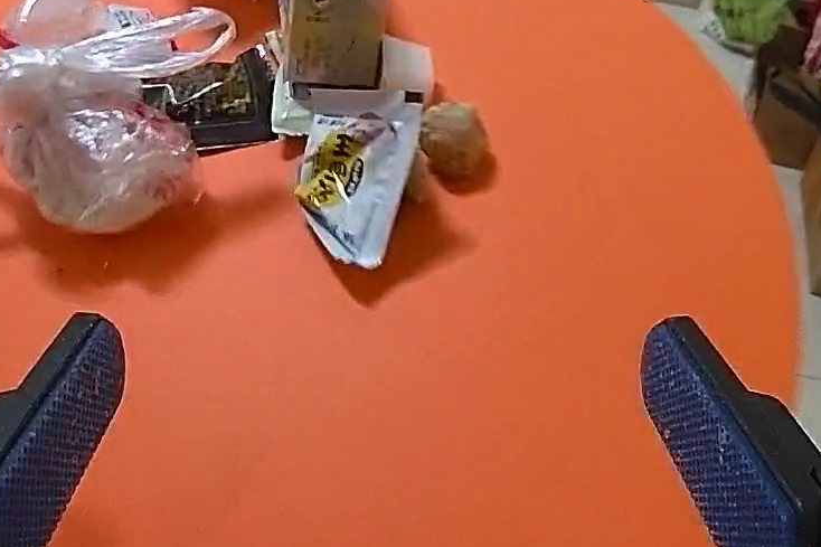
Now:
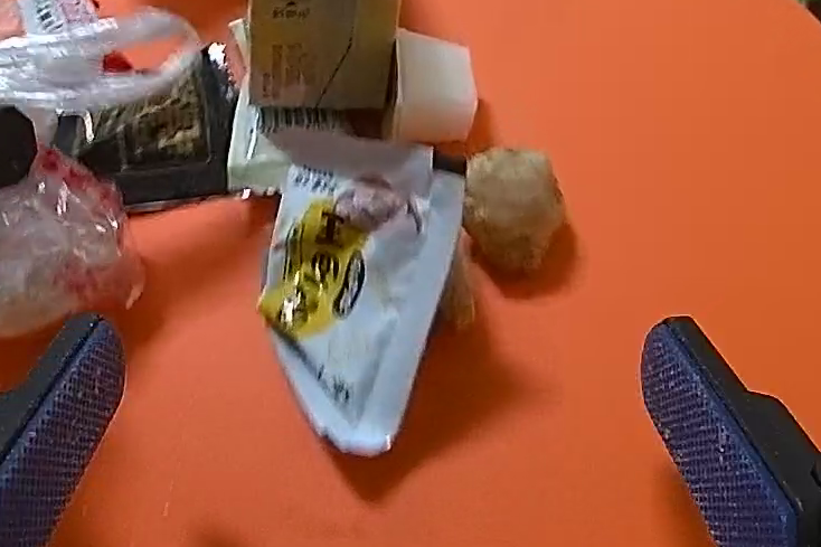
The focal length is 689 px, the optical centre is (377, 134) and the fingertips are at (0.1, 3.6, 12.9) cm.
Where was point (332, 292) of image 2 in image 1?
[342, 183]
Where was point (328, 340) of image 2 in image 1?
[339, 209]
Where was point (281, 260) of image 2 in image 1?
[309, 168]
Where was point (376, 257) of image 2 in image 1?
[370, 158]
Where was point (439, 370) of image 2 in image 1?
[408, 230]
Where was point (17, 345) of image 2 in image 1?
[116, 238]
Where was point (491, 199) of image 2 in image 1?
[439, 128]
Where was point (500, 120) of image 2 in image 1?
[449, 91]
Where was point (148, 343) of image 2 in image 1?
[198, 254]
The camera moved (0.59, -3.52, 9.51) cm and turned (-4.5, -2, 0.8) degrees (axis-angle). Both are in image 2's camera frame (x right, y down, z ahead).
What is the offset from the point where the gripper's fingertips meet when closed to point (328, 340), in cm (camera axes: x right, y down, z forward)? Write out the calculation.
Same point in image 1: (339, 209)
Lens distortion: small
Corrected for the turn = (339, 209) rotated by (4.5, 2, -0.8) degrees = (364, 155)
Disparity in y = 155 - 340 = -185 px
Pixels from centre = 155 - 134 = 21 px
Depth = (focal length * move down - pixels from centre * move ahead) / disparity = (689 * (-3.52) - 21 * 9.51) / (-185) = (-2425.28 - 199.71) / (-185) = -2624.99 / (-185) = 14.2 cm
Right of the camera: about -1.0 cm
Down from the camera: about 4.4 cm
Offset = (right, down, depth) - fingertips = (-1.0, 4.4, 14.2) - (0.1, 3.6, 12.9) = (-1.1, 0.8, 1.3) cm
Would closing now pinch that exact spot? maybe
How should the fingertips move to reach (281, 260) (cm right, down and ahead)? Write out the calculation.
Same point in image 1: (309, 168)
Lens distortion: small
Corrected for the turn = (309, 168) rotated by (4.5, 2, -0.8) degrees = (333, 115)
Disparity in y = 115 - 260 = -145 px
Pixels from centre = 115 - 134 = -19 px
Depth = (focal length * move down - pixels from centre * move ahead) / disparity = (689 * (-3.52) - (-19) * 9.51) / (-145) = (-2425.28 - (-180.69)) / (-145) = -2244.59 / (-145) = 15.5 cm
Right of the camera = (x - centre x) * depth / focal length = (281 - 377) * 15.5 / 689 = -2.2 cm
Down from the camera = (y - centre y) * depth / focal length = (260 - 134) * 15.5 / 689 = 2.8 cm
Offset = (right, down, depth) - fingertips = (-2.2, 2.8, 15.5) - (0.1, 3.6, 12.9) = (-2.3, -0.8, 2.6) cm
Would closing now pinch that exact spot? no
